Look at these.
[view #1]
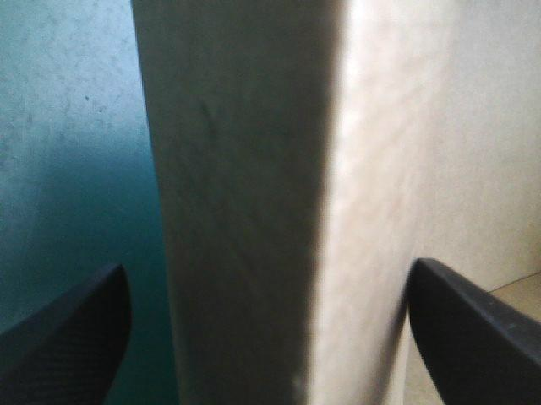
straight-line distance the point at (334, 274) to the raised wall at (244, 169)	2.2 cm.
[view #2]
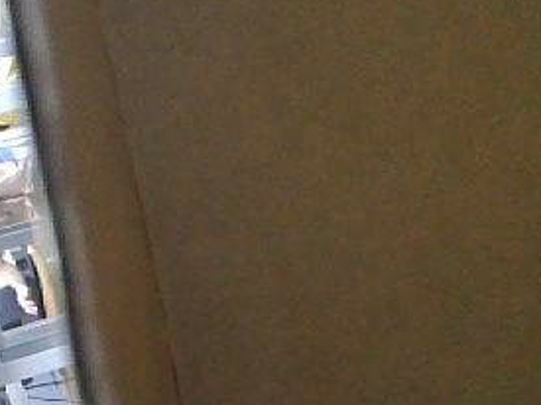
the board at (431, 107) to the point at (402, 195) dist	1.5 cm.
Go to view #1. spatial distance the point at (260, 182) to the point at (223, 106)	1.4 cm.
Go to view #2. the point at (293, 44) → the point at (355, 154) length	2.0 cm.
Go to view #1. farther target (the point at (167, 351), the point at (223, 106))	The point at (167, 351).
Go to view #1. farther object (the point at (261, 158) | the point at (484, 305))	The point at (484, 305).
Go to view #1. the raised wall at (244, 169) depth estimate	6.8 cm.
